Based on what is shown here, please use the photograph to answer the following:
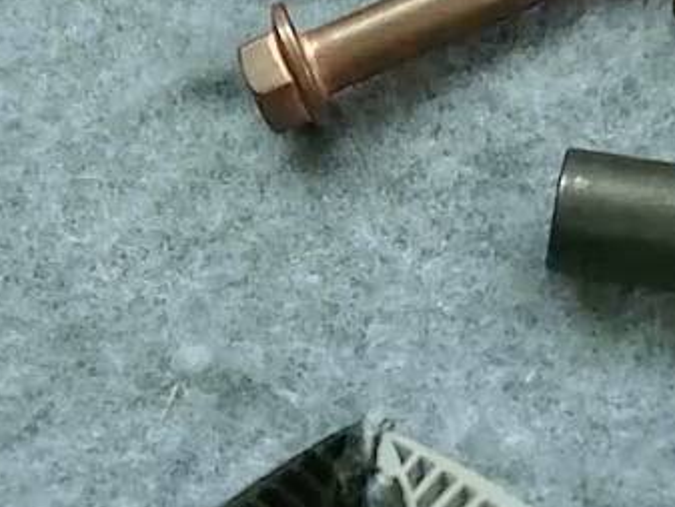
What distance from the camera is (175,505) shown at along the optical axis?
0.14 m

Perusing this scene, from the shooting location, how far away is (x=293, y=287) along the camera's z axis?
0.14 metres

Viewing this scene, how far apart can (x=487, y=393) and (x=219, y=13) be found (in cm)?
7.7

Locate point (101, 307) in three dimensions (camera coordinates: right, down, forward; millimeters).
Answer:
(-39, 9, 152)

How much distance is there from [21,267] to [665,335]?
0.10m

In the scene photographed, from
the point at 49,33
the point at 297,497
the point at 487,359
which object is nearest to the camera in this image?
the point at 297,497

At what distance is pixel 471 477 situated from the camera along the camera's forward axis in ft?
0.37

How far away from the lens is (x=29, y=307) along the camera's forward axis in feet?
0.51

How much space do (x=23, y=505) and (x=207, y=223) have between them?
5.5cm

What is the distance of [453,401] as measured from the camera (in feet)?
0.45

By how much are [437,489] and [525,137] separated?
0.06m

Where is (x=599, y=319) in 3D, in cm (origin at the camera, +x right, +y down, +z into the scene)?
(4.0, 1.0, 13.4)

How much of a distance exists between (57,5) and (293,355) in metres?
0.07

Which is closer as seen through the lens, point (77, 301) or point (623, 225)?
point (623, 225)

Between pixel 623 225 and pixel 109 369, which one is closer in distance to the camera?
pixel 623 225

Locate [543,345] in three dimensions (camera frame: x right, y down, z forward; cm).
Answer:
(3.1, 1.4, 13.5)

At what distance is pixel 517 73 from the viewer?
0.467 feet

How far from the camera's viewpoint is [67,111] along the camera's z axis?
0.16 m

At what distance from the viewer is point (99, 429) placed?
0.15 m

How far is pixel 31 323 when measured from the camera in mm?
155

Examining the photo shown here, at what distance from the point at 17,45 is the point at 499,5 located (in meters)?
0.08

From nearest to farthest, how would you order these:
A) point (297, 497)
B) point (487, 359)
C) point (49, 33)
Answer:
1. point (297, 497)
2. point (487, 359)
3. point (49, 33)

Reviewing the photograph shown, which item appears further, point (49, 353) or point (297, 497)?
point (49, 353)
